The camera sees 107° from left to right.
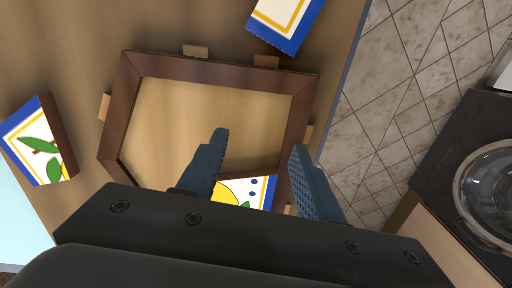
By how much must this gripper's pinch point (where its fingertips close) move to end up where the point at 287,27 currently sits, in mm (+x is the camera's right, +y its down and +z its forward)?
(19, -83, -20)

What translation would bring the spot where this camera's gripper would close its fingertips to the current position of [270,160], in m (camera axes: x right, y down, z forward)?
(0.012, 0.014, 0.040)

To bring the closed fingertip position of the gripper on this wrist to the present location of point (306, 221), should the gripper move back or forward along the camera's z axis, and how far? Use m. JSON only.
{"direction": "back", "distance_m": 0.087}

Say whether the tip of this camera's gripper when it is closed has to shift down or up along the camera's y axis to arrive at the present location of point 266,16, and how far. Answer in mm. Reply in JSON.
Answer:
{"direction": "up", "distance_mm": 89}

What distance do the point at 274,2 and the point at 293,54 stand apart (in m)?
0.034

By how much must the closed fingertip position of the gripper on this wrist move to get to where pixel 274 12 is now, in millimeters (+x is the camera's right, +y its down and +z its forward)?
(9, -91, -24)

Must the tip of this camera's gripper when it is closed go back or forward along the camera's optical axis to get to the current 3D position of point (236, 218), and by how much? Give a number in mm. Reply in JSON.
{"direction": "back", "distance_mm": 93}

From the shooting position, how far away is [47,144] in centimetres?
18.1

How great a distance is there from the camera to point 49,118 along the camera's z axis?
0.171 meters

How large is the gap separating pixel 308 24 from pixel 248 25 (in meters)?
0.041

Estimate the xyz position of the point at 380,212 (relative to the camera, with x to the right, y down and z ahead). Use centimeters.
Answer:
(87.0, 47.9, 134.3)

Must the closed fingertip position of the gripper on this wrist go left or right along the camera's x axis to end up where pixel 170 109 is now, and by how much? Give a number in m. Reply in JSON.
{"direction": "left", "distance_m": 0.078}

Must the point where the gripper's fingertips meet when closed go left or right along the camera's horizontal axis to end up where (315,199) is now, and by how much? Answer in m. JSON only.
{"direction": "right", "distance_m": 0.027}

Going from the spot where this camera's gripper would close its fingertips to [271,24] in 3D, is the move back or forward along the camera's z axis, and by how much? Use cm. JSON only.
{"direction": "back", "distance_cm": 2.1}

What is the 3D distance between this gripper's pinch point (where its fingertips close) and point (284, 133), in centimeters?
3.6

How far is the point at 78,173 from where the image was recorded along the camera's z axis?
0.700ft

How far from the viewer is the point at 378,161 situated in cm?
114.4

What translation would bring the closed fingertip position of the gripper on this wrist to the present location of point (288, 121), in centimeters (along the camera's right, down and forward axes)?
(2.5, -2.2, 1.5)

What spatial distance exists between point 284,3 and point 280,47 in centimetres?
2.6

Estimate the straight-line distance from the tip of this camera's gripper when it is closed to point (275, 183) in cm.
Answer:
5.5
